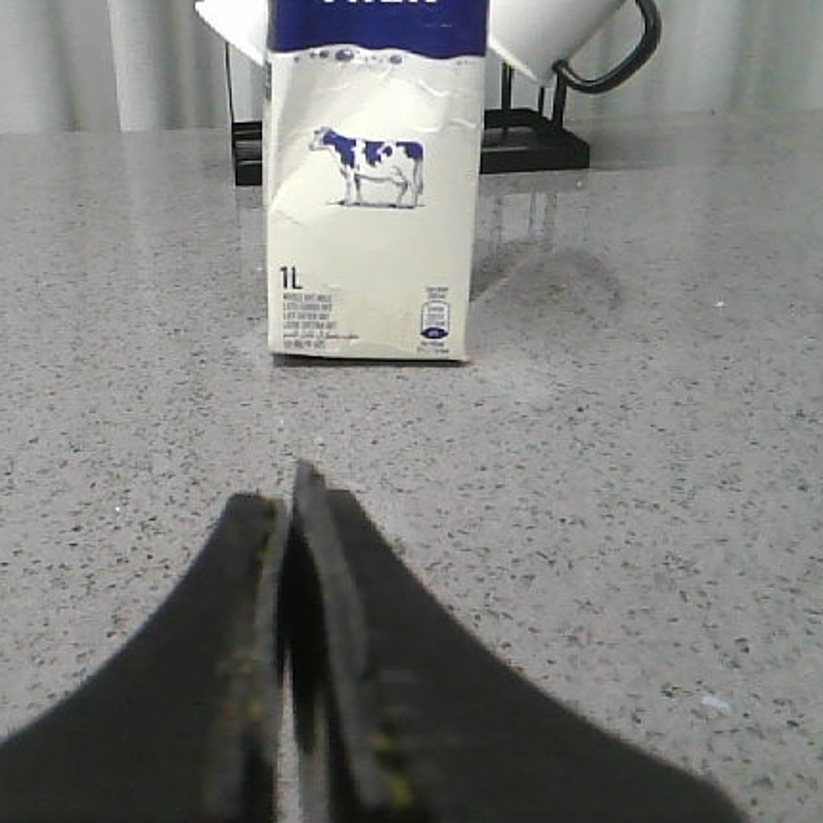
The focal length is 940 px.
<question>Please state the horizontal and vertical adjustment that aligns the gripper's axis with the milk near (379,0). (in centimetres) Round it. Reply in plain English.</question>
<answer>Aligning the claw with the milk near (379,0) in the gripper's own frame takes 3 cm to the right and 7 cm up.</answer>
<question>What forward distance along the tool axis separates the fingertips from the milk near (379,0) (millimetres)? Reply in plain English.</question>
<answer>The fingertips would draw level with the milk near (379,0) after a forward move of 218 mm.</answer>
